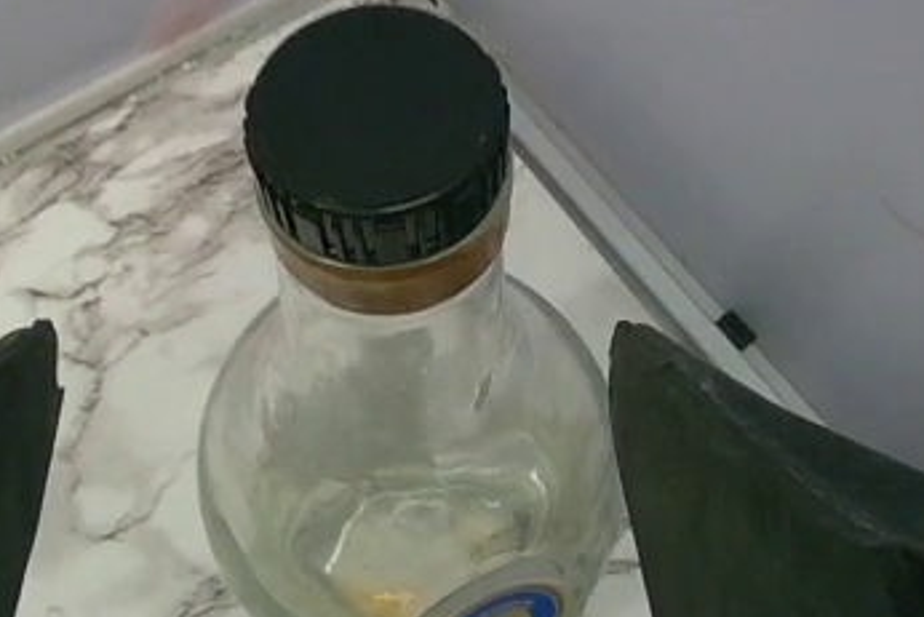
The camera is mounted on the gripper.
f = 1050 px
1. Is the black cap at x=377, y=118 too wide for fingers limited to a 6.3 centimeters opening?
No.
2. In the image, should the black cap at x=377, y=118 move up or down to reach the bottle at x=407, y=476?
Down.
3. To reach where the bottle at x=407, y=476 sits, must the black cap at x=377, y=118 move closer to the camera or farther from the camera?
Farther.
